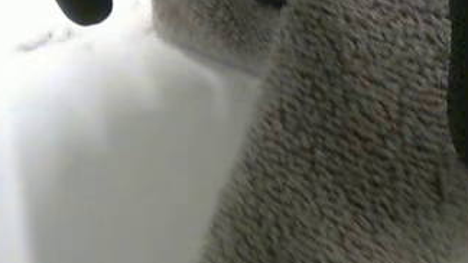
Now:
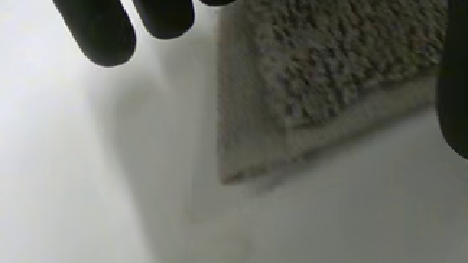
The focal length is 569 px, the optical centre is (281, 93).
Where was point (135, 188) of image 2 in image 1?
out of view
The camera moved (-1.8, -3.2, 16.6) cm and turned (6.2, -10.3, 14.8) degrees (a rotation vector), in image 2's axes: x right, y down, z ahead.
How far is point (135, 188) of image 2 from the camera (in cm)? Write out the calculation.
Match in image 1: out of view, so can't triangulate
Depth ≈ 14.2 cm
